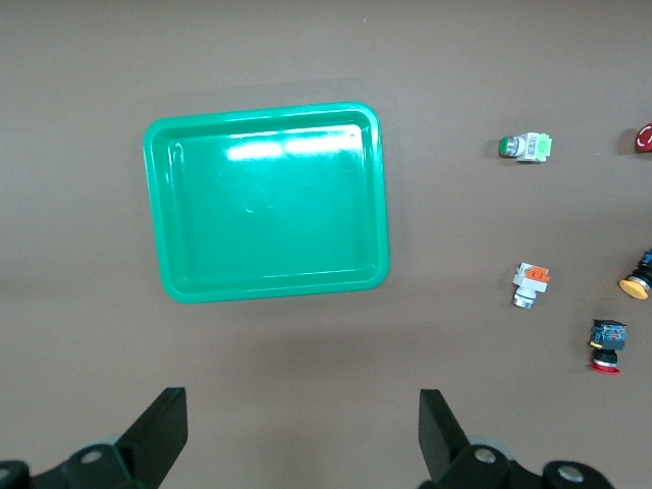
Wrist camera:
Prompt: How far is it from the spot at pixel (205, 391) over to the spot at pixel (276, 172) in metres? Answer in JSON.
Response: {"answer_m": 0.362}

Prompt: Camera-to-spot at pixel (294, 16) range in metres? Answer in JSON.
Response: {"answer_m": 0.551}

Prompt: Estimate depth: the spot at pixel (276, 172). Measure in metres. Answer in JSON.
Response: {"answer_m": 0.579}

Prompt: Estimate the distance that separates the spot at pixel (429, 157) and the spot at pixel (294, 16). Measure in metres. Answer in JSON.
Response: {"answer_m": 0.275}

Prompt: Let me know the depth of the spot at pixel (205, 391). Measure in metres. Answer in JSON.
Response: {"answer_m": 0.625}

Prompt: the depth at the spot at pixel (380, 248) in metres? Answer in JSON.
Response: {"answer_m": 0.567}

